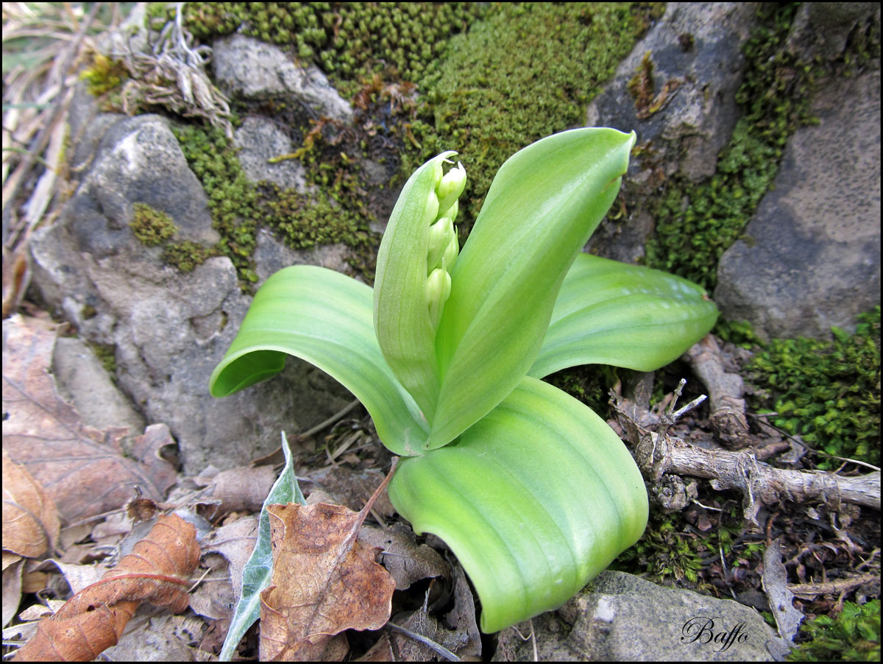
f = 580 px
Query: What's the z-distance of the spot at (344, 85) from the camera? (Unit: cm) Format: JSON
Result: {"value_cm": 25}
Query: What is the distance between the camera and the orchid plant located at (494, 364)? (Unit: cm) Format: JSON
Result: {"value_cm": 16}
Query: Farther one, the dead branch located at (720, 391) or the broad green leaf located at (519, 269)? Format: JSON
Result: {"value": "dead branch"}
Query: Which is closer to the camera if you compare the spot at (62, 527) and the pale green bud cluster? Format: JSON
Result: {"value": "pale green bud cluster"}
Query: depth from camera for the spot at (73, 489)
(Unit: cm) Format: JSON
Result: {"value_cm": 21}
Query: Would you say the spot at (747, 227) lies more than 30cm from where the camera is? Format: JSON
Result: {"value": false}
